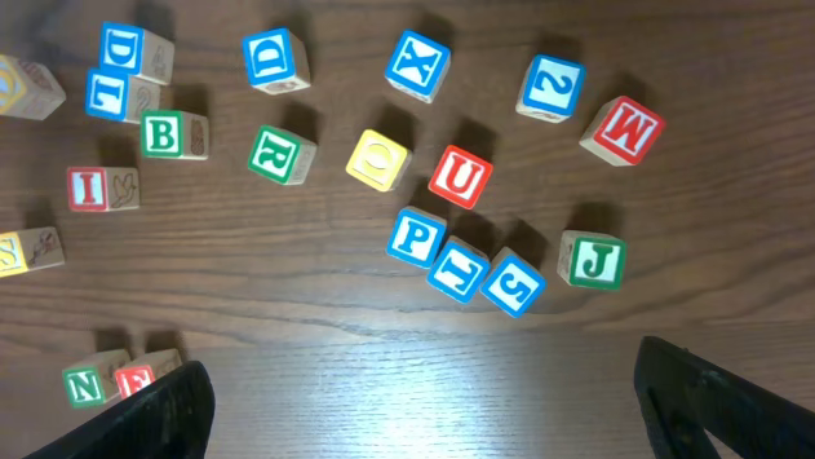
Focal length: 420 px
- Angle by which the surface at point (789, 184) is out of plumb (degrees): 90°
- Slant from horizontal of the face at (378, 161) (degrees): 2°
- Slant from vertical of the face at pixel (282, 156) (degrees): 89°
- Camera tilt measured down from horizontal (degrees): 80°
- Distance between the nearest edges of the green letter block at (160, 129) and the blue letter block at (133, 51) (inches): 1 inch
